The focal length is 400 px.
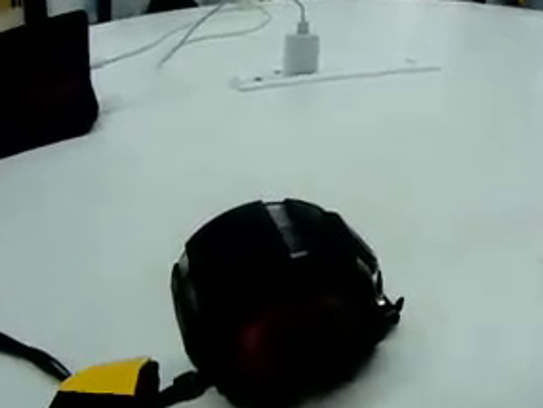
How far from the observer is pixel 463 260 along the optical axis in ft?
0.801

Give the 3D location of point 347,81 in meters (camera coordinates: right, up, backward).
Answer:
(0.096, 0.161, -0.505)

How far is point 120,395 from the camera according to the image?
0.085 m

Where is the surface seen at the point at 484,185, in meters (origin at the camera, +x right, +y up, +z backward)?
(0.178, 0.014, -0.305)

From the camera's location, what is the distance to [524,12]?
3.721 feet

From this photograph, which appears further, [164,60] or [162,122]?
[164,60]

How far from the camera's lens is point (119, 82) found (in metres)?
0.542

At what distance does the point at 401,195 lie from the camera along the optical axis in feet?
0.998

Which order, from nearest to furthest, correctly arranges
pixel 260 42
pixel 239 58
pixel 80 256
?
pixel 80 256
pixel 239 58
pixel 260 42

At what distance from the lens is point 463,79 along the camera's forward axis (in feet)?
1.694

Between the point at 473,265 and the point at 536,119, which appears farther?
the point at 536,119

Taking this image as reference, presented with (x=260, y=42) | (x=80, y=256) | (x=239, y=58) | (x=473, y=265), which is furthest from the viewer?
(x=260, y=42)

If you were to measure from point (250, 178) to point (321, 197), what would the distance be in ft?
0.208

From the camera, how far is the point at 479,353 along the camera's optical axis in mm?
189

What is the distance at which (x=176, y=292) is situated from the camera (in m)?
0.162

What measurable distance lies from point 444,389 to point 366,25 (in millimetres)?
752

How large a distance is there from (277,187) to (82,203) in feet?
0.557

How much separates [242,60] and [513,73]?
1.438 feet

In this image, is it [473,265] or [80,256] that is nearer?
[473,265]

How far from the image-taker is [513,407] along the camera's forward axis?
160mm

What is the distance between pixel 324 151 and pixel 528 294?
0.216 metres

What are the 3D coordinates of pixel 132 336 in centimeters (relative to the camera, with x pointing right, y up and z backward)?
(-8.5, -7.6, -21.9)
